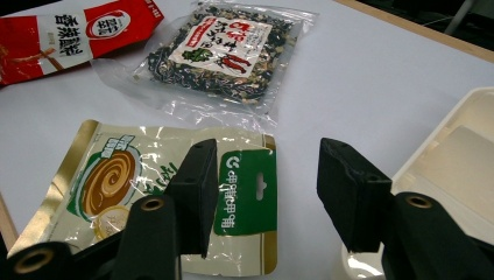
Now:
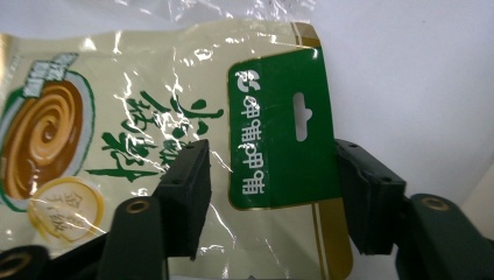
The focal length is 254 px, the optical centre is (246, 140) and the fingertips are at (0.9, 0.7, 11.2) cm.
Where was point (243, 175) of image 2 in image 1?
[223, 216]
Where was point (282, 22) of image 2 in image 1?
[257, 133]
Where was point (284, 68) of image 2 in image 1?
[254, 158]
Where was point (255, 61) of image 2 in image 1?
[238, 152]
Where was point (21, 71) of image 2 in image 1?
[101, 143]
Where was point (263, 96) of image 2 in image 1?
[240, 171]
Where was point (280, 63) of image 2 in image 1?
[252, 155]
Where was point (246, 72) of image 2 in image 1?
[232, 157]
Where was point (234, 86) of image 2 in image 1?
[224, 164]
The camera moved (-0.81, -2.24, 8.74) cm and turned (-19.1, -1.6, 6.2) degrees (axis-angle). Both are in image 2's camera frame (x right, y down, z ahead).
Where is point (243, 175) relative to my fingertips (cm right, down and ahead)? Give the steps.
Match in image 1: (223, 216)
Lens distortion: small
With the camera's turn undone = (223, 216) rotated by (19.1, 1.6, -6.2) degrees = (234, 131)
Parallax in y = 131 − 175 = -44 px
Pixels from centre = 131 − 140 = -9 px
Depth = (focal length × move down − pixels from centre × move ahead) ÷ parallax = (254 × (-2.24) − (-9) × 8.74) ÷ (-44) = (-568.96 − (-78.66)) ÷ (-44) = -490.3 ÷ (-44) = 11.1 cm
Right of the camera = (x − centre x) × depth ÷ focal length = (243 − 246) × 11.1 ÷ 254 = -0.1 cm
Down from the camera = (y − centre y) × depth ÷ focal length = (175 − 140) × 11.1 ÷ 254 = 1.5 cm
From the fingertips = (right, down, depth) − fingertips = (-0.1, 1.5, 11.1) − (0.9, 0.7, 11.2) = (-1.0, 0.8, -0.1) cm
Is that point where the fingertips would close? yes
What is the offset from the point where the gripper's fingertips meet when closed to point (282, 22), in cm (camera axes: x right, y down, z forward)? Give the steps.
Match in image 1: (257, 133)
Lens distortion: small
With the camera's turn undone = (257, 133) rotated by (19.1, 1.6, -6.2) degrees = (259, 43)
Parallax in x = 259 − 282 = -23 px
Pixels from centre = 259 − 246 = 13 px
Depth = (focal length × move right − pixels from centre × move ahead) ÷ parallax = (254 × (-0.81) − 13 × 8.74) ÷ (-23) = (-205.74 − 113.62) ÷ (-23) = -319.36 ÷ (-23) = 13.9 cm
Right of the camera = (x − centre x) × depth ÷ focal length = (282 − 246) × 13.9 ÷ 254 = 2.0 cm
Down from the camera = (y − centre y) × depth ÷ focal length = (22 − 140) × 13.9 ÷ 254 = -6.5 cm
From the fingertips = (right, down, depth) − fingertips = (2.0, -6.5, 13.9) − (0.9, 0.7, 11.2) = (1.1, -7.2, 2.7) cm
Is that point where the fingertips would close? no
